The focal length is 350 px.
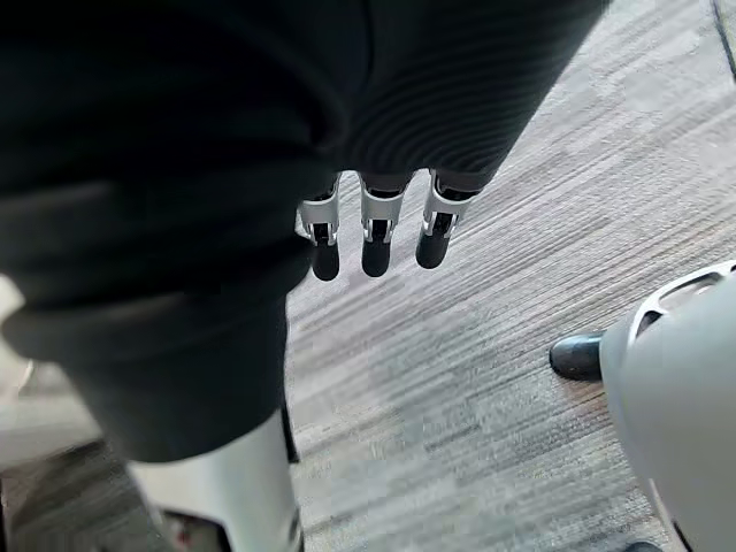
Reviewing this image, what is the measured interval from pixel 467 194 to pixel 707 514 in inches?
5.45

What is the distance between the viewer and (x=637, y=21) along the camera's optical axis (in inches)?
21.54

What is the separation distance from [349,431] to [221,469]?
572 millimetres

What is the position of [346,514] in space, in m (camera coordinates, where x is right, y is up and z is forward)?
(-0.018, -0.365, 0.572)

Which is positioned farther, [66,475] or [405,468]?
[66,475]

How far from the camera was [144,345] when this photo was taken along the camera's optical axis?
0.165ft

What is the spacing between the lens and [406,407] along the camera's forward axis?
0.57 metres

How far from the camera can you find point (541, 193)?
1.822ft

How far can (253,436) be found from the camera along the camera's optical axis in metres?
0.07

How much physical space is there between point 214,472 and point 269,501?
14 mm

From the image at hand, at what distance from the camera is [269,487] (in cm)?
6.9

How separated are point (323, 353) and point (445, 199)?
1.761 feet

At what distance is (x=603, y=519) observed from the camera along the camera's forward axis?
1.484 ft

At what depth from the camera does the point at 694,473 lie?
0.12 meters

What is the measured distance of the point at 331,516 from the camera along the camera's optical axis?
22.83 inches

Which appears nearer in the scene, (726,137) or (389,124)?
(389,124)

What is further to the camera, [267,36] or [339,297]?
[339,297]

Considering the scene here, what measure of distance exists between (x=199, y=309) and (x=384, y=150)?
0.157 feet

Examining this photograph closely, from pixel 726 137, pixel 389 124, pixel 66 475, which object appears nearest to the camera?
pixel 389 124

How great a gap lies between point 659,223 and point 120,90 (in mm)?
645

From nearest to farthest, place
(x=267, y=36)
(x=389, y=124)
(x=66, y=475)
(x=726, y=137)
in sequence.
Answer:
(x=267, y=36) → (x=389, y=124) → (x=726, y=137) → (x=66, y=475)

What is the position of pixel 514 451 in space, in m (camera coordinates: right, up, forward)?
(0.226, -0.230, 0.503)

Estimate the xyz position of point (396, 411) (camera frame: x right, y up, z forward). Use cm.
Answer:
(6.3, -19.6, 57.2)
